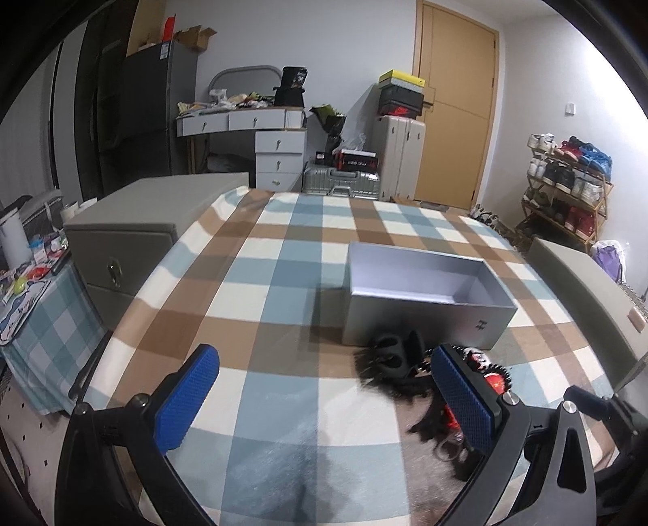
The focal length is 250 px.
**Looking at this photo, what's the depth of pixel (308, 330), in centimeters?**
24.9

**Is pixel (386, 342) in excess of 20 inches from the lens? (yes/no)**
No

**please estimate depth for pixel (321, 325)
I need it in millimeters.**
257

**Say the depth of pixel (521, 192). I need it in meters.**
1.562

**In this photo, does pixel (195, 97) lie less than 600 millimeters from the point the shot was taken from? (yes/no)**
No

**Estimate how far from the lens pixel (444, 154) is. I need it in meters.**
1.946

